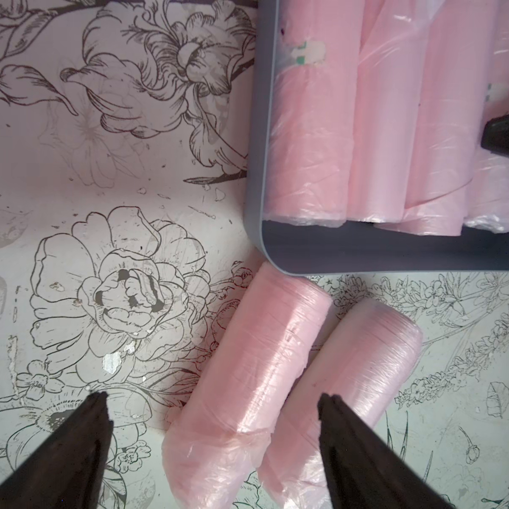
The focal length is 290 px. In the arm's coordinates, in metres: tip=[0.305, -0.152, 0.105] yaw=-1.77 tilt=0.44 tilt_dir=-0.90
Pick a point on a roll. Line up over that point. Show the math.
Roll: pixel (217, 439)
Where the gripper would land: (174, 311)
Gap right in the picture ≈ 0.015 m
Gap up in the picture ≈ -0.055 m
Picture right, in the arm's axes = (cos(yaw), sin(yaw)) = (cos(-1.77), sin(-1.77)) = (-0.198, -0.980)
Picture up, in the arm's axes = (-sin(yaw), cos(yaw)) = (0.980, -0.198)
Move = gap right × picture right + gap up × picture up = 0.015 × (-0.198, -0.980) + (-0.055) × (0.980, -0.198) = (-0.057, -0.004) m
New position = tip + move = (0.305, -0.152) + (-0.057, -0.004) = (0.248, -0.156) m
Length of the move = √((-0.057)² + (-0.004)²) = 0.057 m
Lined up before the move (within 0.02 m)? 0.057 ≥ 0.02, so no
